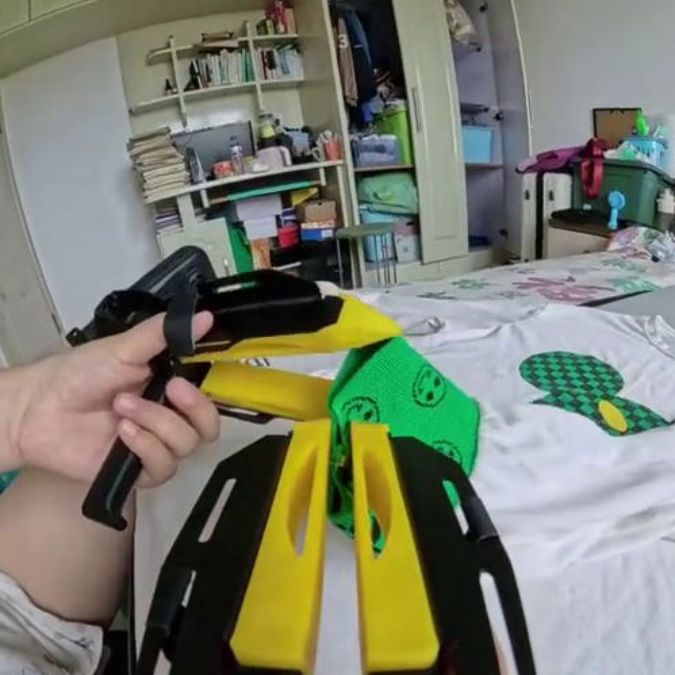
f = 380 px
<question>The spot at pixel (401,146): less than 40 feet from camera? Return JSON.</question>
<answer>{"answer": true}</answer>
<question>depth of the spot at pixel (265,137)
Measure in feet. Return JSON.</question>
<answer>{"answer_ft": 14.9}</answer>
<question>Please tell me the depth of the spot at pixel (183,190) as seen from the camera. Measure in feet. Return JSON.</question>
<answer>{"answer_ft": 12.7}</answer>
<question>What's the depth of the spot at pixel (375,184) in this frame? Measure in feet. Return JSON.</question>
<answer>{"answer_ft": 15.3}</answer>
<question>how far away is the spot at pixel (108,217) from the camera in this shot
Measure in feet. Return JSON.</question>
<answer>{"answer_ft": 15.0}</answer>
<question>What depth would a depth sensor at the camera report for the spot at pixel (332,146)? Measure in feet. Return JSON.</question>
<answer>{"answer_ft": 14.2}</answer>
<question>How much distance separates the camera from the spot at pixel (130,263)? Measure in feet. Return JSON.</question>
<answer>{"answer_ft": 15.7}</answer>
